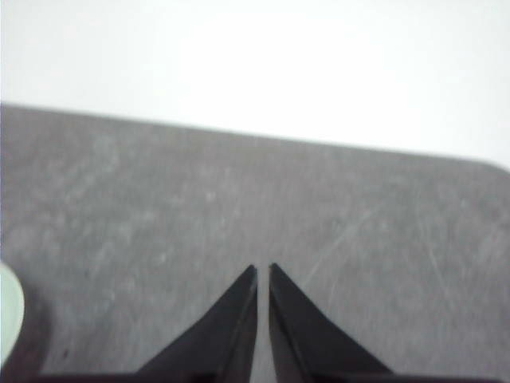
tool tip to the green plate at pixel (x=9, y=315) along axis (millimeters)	103
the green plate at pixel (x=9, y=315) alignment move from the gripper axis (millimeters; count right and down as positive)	(-181, 104)
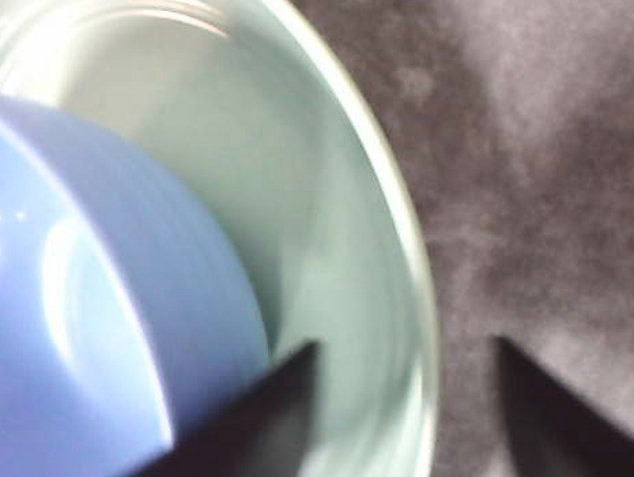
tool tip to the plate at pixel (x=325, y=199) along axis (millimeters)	19
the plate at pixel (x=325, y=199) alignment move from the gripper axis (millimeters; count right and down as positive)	(-18, -27)
